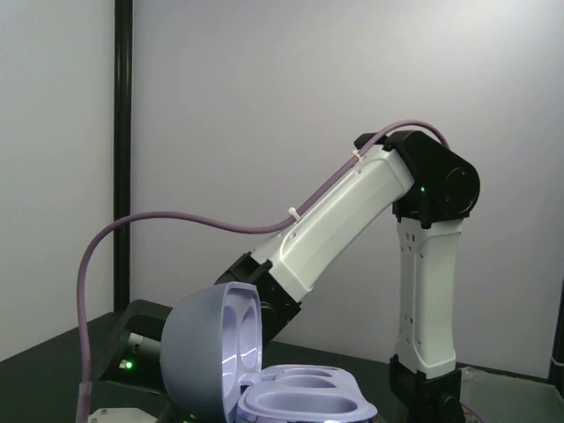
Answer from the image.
For this image, determine the depth of pixel 307,352.
Options: 39.5 centimetres | 83.8 centimetres
83.8 centimetres
Quick one: depth of pixel 61,378?
Options: 69.3 centimetres | 127.8 centimetres | 37.5 centimetres
69.3 centimetres
In three-dimensional space, how far apart are pixel 134,330 and pixel 282,133?
Options: 61.8 centimetres | 115.1 centimetres | 33.2 centimetres | 214.2 centimetres
61.8 centimetres
What's the z-distance of pixel 282,133 from the camera?
Options: 56.7 centimetres | 86.3 centimetres
86.3 centimetres
In this picture, how far from the camera is pixel 0,320?
Options: 76.1 centimetres | 42.6 centimetres | 23.9 centimetres
76.1 centimetres
How far apart are pixel 127,246 and pixel 0,320 in real space, point to point?
Options: 52.7 centimetres | 32.2 centimetres
32.2 centimetres
Give an estimate of the distance between pixel 61,378 and pixel 124,291.
Options: 64.4 centimetres | 115.0 centimetres | 36.1 centimetres | 20.2 centimetres
36.1 centimetres
